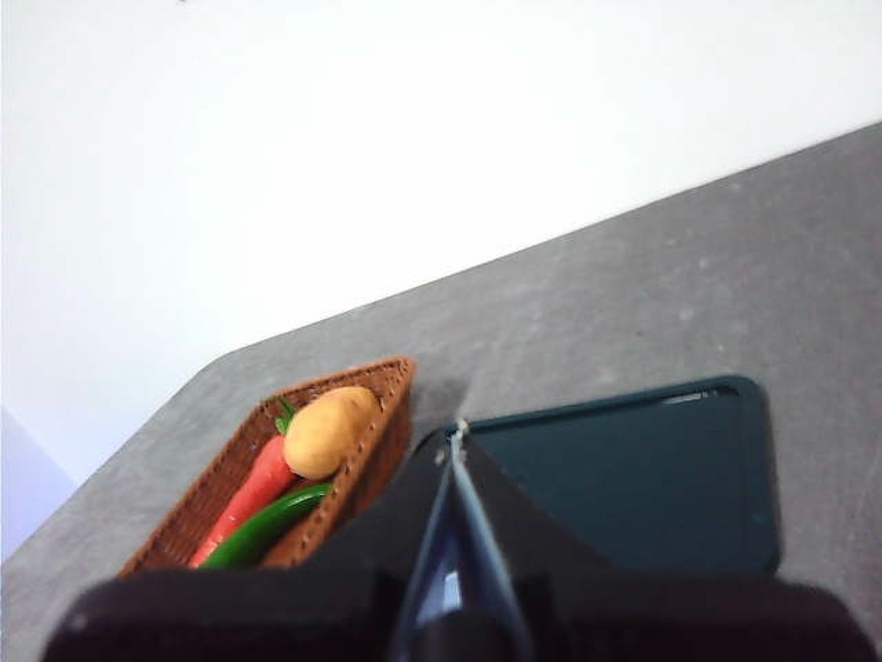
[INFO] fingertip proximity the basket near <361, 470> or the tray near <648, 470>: tray
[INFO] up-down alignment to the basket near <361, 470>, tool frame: 18.3 cm down
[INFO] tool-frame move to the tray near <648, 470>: 12.0 cm right, 14.7 cm down, 22.0 cm forward
